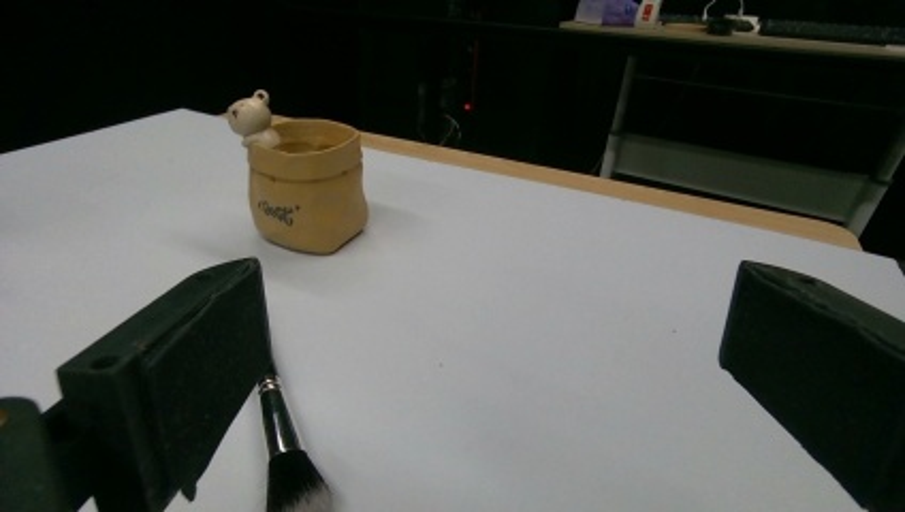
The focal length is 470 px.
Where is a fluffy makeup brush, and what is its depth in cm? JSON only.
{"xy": [297, 485], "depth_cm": 16.6}
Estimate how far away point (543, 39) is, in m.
1.08
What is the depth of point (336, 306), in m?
0.28
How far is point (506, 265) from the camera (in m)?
0.32
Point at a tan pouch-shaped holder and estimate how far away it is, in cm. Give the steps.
Position in the image: (306, 193)
Edges: (249, 189), (360, 184)
Size in pixels = sqrt((360 - 249)**2 + (189 - 184)**2) = 111 px
Real size ~ 7.6 cm
Depth = focal length * real size / size in pixels = 470 * 7.6 / 111 = 32.2 cm
